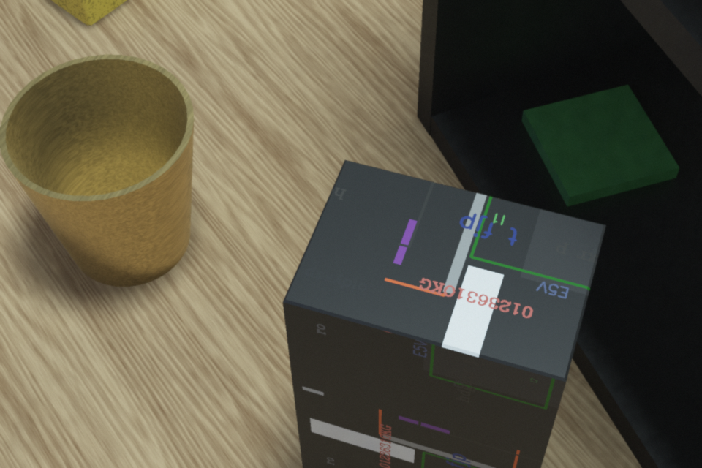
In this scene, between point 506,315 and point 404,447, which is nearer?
point 506,315

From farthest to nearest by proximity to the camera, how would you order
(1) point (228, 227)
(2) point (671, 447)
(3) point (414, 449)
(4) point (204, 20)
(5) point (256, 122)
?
(4) point (204, 20) > (5) point (256, 122) > (1) point (228, 227) > (2) point (671, 447) > (3) point (414, 449)

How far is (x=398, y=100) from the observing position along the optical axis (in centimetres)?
64.5

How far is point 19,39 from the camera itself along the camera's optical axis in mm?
679

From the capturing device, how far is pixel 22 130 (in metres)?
0.534

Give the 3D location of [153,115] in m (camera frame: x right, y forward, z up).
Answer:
(-0.099, 0.562, 0.059)

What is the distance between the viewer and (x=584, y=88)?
2.057 ft

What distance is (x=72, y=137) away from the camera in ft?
1.862

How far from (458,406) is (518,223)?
2.55 inches

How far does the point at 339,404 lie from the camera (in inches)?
16.00

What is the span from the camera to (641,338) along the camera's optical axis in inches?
21.00

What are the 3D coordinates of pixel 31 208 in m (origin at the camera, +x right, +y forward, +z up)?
(-0.172, 0.604, 0.014)

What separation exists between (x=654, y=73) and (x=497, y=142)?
0.104m

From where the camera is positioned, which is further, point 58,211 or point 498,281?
point 58,211

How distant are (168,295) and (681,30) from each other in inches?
11.98

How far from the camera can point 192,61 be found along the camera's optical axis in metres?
0.666

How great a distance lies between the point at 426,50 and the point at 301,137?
0.297 ft
